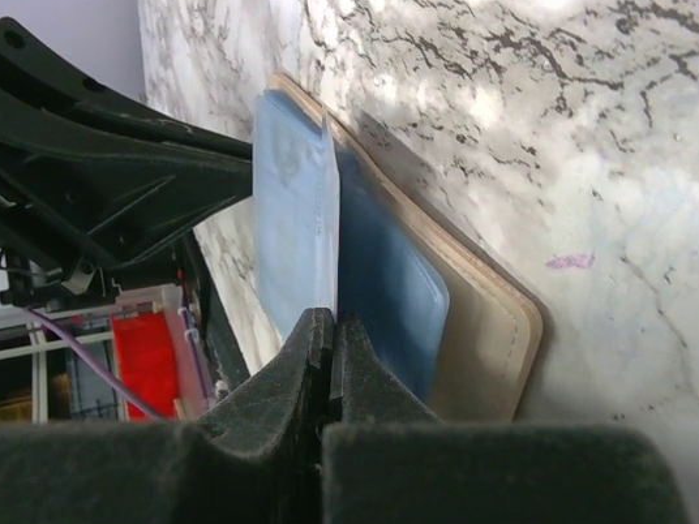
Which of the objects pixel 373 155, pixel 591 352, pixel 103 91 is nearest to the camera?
pixel 591 352

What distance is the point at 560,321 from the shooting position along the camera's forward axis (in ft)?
0.34

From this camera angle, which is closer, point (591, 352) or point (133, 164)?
point (591, 352)

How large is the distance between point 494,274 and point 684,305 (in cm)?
4.0

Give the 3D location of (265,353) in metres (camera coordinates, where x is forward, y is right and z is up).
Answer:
(0.325, -0.048, -0.052)

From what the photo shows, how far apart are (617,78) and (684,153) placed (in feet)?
0.05

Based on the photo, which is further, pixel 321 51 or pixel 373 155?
pixel 321 51

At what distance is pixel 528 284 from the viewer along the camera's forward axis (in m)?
0.11

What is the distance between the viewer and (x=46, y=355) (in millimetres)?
2652

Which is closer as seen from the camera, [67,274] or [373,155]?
[373,155]

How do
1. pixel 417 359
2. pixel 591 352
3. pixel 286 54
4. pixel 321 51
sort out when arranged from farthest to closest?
pixel 286 54
pixel 321 51
pixel 417 359
pixel 591 352

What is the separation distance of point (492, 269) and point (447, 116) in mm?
35

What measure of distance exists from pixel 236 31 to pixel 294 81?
0.08 meters

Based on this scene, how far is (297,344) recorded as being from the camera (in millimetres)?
114

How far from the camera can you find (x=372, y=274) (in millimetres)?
158

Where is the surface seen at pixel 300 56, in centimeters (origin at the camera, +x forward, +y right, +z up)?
(20.0, -1.7, 7.3)

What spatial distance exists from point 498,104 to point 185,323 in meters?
0.57

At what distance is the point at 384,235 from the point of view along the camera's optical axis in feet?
0.49

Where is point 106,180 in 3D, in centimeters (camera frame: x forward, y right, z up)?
(23.0, -9.9, 3.3)

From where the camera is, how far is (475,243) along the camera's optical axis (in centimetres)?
12.3

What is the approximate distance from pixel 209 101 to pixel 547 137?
29.3 centimetres

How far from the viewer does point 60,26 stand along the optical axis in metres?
0.65

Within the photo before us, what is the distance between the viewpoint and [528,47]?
9.8cm
